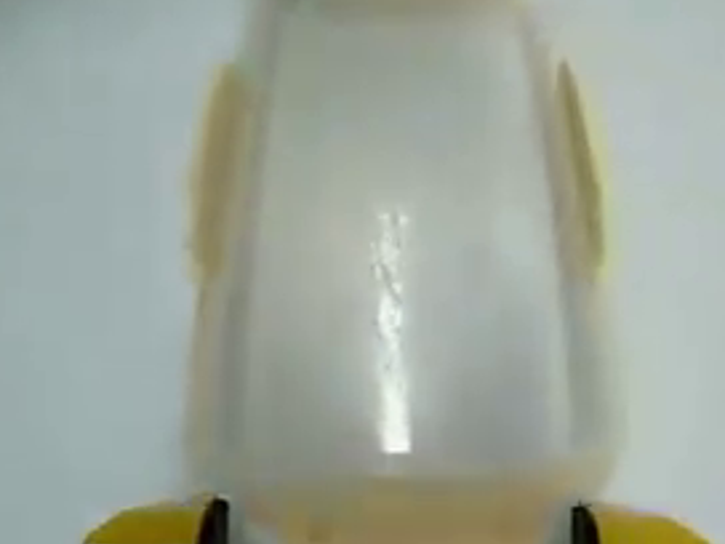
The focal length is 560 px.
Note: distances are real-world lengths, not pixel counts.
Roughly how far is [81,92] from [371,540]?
185mm

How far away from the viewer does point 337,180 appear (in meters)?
0.166

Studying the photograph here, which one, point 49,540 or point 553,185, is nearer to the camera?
point 49,540

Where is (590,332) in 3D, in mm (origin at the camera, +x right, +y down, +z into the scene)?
(62, 17, 145)

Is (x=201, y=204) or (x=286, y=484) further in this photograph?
(x=201, y=204)

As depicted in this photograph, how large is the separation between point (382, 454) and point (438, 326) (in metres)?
0.037

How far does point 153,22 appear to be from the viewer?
20.3cm

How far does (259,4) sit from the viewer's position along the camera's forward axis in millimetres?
203

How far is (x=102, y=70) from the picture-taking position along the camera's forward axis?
194 millimetres

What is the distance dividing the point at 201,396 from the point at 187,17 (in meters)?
0.149

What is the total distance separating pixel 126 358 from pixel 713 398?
168mm

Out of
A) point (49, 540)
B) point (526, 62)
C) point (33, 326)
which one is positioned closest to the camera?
point (49, 540)

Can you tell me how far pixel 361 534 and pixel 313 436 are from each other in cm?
2.8

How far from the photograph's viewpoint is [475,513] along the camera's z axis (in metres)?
0.129

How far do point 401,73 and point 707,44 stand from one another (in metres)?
0.132

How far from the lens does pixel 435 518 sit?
0.424 feet

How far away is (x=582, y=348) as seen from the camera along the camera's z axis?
143 millimetres

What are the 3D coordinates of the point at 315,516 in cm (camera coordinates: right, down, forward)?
(-1.2, 6.0, 13.1)

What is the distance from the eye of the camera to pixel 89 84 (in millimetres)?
192

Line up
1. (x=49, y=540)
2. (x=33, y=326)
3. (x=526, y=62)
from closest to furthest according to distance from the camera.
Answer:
(x=49, y=540) → (x=33, y=326) → (x=526, y=62)

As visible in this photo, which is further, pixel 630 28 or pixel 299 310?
pixel 630 28

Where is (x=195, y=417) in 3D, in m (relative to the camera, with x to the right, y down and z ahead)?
(-0.044, 0.039, 0.143)

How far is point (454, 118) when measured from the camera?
174 mm
